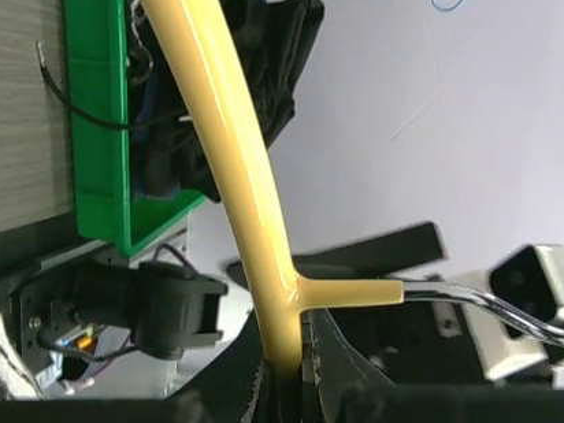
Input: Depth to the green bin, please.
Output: Close to 488 mm.
